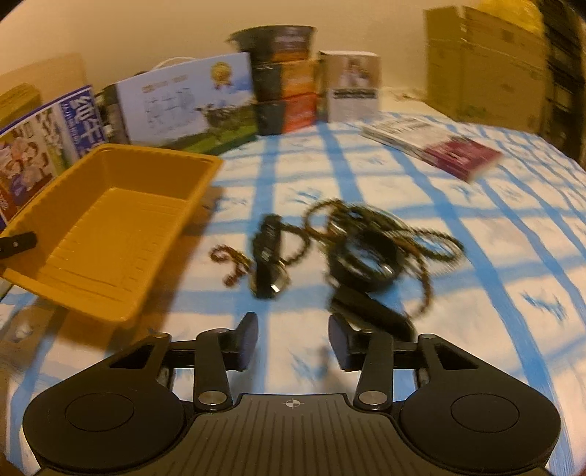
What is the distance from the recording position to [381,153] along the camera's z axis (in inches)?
17.76

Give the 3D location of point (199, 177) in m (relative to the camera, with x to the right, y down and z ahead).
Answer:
(-0.125, -0.101, 0.344)

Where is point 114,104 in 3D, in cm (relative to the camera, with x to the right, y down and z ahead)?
(-28.8, -24.2, 32.6)

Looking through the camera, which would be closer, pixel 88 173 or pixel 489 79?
pixel 88 173

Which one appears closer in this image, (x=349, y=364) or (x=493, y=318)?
(x=349, y=364)

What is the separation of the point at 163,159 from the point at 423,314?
1.185ft

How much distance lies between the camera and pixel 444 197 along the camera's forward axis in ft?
1.074

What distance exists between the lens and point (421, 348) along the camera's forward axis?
0.076m

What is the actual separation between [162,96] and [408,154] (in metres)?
0.440

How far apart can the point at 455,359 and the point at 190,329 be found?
7.67 inches

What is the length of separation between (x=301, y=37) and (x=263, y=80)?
0.455 ft

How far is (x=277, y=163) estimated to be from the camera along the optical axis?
0.439 meters

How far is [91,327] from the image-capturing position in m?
0.209

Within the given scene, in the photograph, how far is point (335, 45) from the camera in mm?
934

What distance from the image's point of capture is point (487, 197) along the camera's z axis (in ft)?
1.069

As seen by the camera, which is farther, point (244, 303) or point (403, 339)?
point (244, 303)

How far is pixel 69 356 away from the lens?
0.181 m
